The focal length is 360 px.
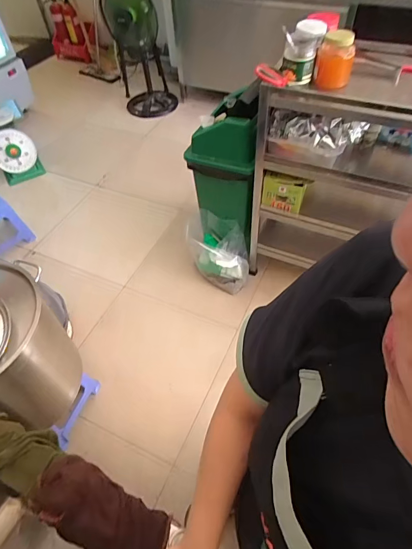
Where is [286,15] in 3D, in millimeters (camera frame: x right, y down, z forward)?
(489, -1570, 2204)

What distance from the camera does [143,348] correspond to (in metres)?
1.60

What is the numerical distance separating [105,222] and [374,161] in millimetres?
1488

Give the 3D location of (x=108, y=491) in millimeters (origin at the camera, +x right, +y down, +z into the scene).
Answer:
(-145, 324, 544)

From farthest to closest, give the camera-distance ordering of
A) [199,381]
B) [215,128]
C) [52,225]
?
[52,225] → [199,381] → [215,128]

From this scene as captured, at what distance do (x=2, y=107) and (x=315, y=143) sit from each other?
2.19 metres

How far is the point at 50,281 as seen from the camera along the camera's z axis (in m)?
1.96

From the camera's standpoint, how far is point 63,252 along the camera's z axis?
202.0cm

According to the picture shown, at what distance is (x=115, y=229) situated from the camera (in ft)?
7.10

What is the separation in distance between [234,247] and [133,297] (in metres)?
0.52

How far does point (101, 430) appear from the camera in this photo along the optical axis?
1.36 meters

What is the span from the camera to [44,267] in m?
1.92

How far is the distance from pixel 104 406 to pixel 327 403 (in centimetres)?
134.4

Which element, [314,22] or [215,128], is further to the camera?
[215,128]

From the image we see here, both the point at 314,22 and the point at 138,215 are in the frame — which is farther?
the point at 138,215

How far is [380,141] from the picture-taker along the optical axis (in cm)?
127.6

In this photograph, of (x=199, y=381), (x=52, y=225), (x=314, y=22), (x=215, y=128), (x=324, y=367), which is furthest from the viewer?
(x=52, y=225)

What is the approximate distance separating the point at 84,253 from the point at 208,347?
0.91 metres

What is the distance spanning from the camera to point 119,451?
1.32m

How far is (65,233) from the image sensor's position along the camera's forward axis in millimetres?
2104

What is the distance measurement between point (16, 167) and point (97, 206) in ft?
2.11

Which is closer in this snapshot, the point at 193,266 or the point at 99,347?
the point at 99,347

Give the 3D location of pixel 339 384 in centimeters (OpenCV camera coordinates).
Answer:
(8.7, 7.2, 23.7)
